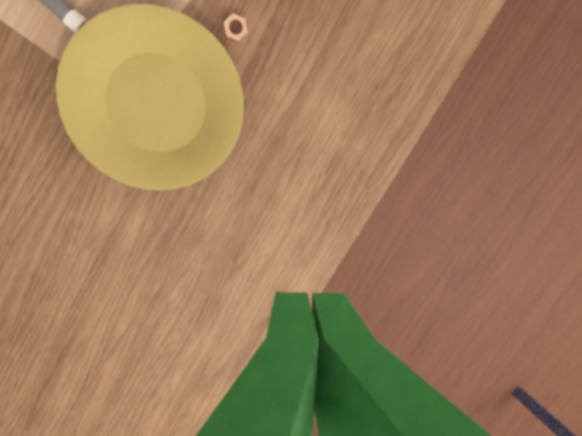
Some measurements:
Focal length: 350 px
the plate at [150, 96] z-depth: 310 mm
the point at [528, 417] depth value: 1767 mm
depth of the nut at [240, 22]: 307 mm
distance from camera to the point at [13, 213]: 313 mm
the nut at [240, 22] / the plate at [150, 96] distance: 106 mm
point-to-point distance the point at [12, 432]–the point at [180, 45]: 459 mm
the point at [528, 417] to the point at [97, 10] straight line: 2283 mm
